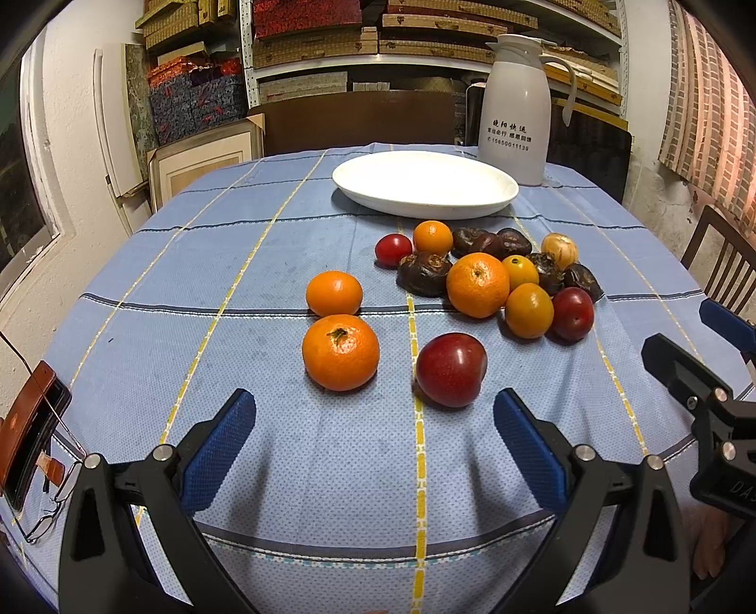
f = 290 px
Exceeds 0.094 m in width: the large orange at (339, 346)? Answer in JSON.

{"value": false}

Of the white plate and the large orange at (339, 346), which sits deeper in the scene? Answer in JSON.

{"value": "white plate"}

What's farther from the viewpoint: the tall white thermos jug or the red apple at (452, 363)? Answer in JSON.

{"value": "tall white thermos jug"}

